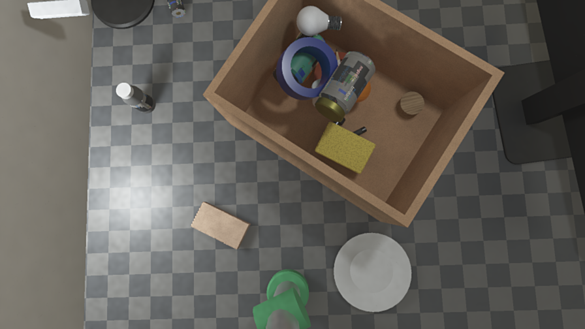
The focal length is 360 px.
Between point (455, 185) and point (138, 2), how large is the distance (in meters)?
0.840

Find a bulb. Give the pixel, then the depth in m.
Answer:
(316, 21), 0.667 m

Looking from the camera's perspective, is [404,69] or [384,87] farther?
[384,87]

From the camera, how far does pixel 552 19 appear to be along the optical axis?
2.319 ft

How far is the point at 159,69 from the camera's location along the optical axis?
33.60 inches

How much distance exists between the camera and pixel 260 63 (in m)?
0.734

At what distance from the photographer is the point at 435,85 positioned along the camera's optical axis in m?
0.731

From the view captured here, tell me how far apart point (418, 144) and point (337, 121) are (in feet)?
0.842

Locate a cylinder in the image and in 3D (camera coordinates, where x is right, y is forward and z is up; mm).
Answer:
(410,105), at (251, 774, 126)

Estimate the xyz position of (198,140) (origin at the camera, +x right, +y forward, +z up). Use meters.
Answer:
(-0.214, 0.830, 0.056)

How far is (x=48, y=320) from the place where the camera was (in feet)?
2.262

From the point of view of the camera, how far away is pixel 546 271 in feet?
2.503

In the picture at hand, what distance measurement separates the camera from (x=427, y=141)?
76.7cm

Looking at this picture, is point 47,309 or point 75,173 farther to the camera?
point 75,173

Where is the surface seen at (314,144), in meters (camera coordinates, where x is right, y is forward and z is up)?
(0.049, 0.813, 0.045)

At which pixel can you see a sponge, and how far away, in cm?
(345, 147), 75.5 cm

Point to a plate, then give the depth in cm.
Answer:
[372, 272], 77.5 cm

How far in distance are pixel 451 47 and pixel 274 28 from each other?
31.7 cm

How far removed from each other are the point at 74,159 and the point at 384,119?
68.4 centimetres

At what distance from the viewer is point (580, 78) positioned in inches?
24.56

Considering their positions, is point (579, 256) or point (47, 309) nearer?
point (47, 309)
